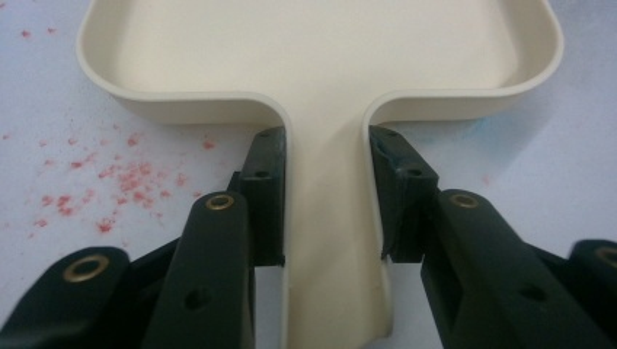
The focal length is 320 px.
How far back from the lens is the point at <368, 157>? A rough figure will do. about 9 cm
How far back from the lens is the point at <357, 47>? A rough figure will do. about 13 cm
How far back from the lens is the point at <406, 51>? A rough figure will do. about 13 cm
